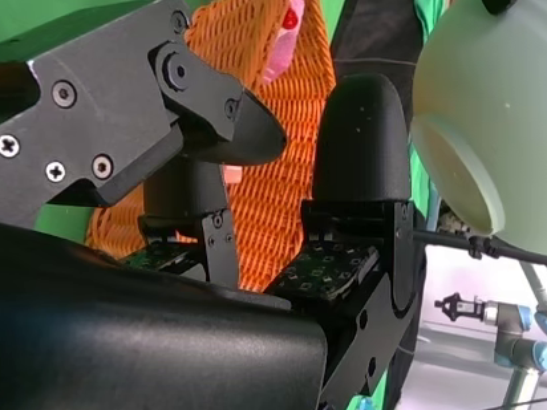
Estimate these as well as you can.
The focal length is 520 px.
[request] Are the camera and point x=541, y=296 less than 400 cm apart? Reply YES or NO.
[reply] YES
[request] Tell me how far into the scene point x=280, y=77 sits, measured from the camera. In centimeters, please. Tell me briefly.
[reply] Approximately 48.3 cm.
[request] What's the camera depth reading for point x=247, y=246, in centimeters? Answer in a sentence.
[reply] That's 44.2 cm.
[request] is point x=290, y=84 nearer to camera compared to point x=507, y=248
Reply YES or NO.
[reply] YES
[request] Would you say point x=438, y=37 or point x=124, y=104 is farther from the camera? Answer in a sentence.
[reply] Point x=438, y=37 sits farther back.
